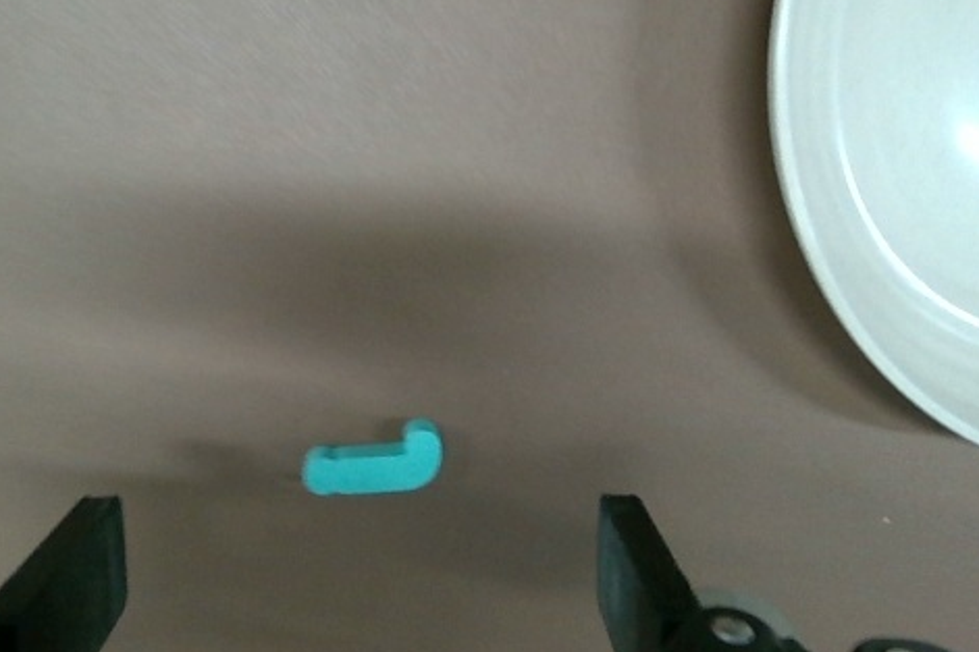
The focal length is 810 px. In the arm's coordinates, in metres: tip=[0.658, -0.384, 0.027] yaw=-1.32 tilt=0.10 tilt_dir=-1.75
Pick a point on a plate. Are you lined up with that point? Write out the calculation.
Plate: pixel (921, 17)
Going straight down, the gripper lands at: (359, 450)
Error right in the picture: about 0.143 m
Error up in the picture: about 0.103 m
Picture right, in the arm's axes = (cos(yaw), sin(yaw)) = (cos(-1.32), sin(-1.32)) = (0.248, -0.969)
Picture up, in the arm's axes = (-sin(yaw), cos(yaw)) = (0.969, 0.248)
Move = error right * picture right + error up * picture up = 0.143 * (0.248, -0.969) + 0.103 * (0.969, 0.248) = (0.135, -0.113) m
Target = tip + move = (0.658, -0.384) + (0.135, -0.113) = (0.793, -0.497) m
Length of the move = sqrt(0.135^2 + (-0.113)^2) = 0.176 m
Lined up (within 0.02 m)? 0.176 >= 0.02, so no
